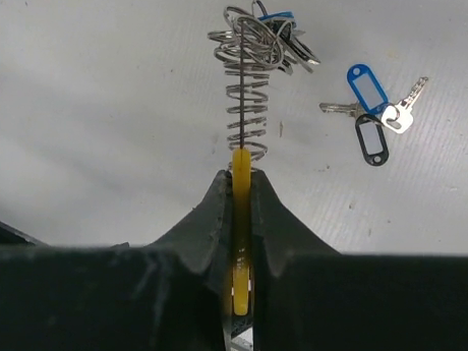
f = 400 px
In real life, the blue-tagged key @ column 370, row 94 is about 4.7 cm long.
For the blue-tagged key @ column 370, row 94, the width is 2.2 cm.
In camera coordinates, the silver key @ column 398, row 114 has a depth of 34.9 cm.
